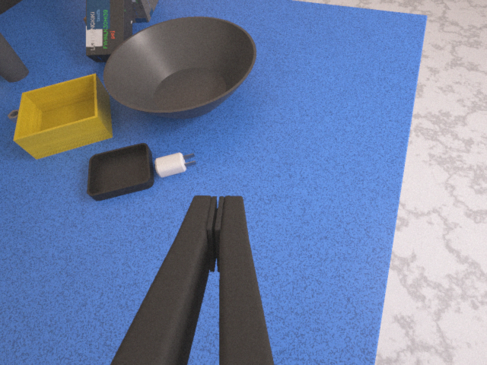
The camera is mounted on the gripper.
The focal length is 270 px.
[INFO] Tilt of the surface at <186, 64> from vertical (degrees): 44 degrees
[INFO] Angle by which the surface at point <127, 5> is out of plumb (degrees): 1 degree
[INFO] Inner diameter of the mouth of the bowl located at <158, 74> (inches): 8.5 inches
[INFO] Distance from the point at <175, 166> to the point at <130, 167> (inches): 2.8 inches
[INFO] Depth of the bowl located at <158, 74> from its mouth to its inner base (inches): 2.3 inches
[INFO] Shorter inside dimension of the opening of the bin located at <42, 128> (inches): 3.7 inches
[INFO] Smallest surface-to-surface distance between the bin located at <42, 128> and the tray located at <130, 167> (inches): 1.5 inches
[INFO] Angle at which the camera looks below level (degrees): 58 degrees
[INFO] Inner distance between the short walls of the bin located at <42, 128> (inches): 4.2 inches
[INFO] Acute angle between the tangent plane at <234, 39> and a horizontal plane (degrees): 53 degrees
